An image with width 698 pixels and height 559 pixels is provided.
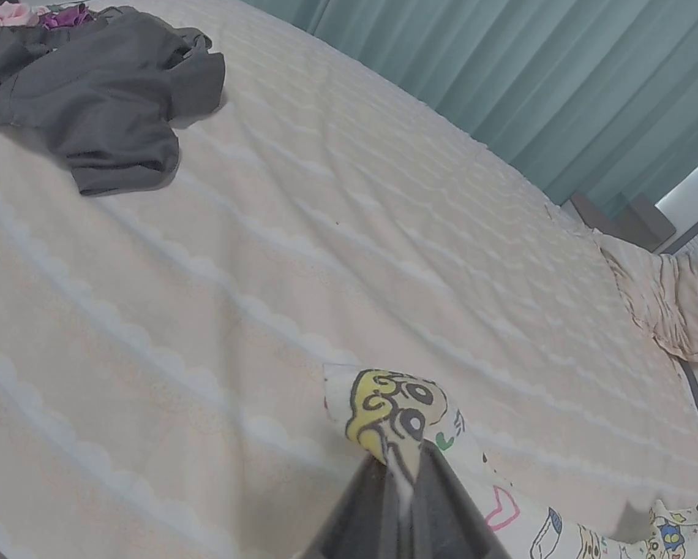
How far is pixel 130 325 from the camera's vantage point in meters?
0.200

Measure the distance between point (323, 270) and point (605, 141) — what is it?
1.437m

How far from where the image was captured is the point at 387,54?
1093mm

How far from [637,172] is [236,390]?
67.73 inches

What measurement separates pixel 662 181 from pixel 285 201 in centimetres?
167.2

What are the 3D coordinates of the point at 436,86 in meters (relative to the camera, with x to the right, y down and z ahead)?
(0.324, -0.774, 1.110)

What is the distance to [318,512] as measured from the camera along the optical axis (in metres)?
0.174

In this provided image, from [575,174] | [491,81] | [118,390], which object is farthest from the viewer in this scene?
[575,174]

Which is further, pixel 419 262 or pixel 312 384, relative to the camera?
pixel 419 262

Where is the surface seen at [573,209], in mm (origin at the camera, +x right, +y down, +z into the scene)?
(1029, -330, 1224)

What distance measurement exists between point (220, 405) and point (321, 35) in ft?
4.646

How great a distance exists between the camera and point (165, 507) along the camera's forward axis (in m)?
0.144

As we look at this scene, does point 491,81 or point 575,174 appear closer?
point 491,81

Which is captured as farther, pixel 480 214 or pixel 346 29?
pixel 346 29

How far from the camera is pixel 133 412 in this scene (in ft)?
0.553

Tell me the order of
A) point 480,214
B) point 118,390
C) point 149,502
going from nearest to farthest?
1. point 149,502
2. point 118,390
3. point 480,214

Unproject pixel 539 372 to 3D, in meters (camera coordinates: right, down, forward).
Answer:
(0.233, 0.117, 0.339)

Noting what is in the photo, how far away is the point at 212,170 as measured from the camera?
1.062ft

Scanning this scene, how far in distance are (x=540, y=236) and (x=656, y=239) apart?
0.862 metres

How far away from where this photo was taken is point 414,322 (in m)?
0.308

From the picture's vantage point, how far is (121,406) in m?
0.167

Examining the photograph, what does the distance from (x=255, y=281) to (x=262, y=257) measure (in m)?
0.027

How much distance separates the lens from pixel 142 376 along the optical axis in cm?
18.3
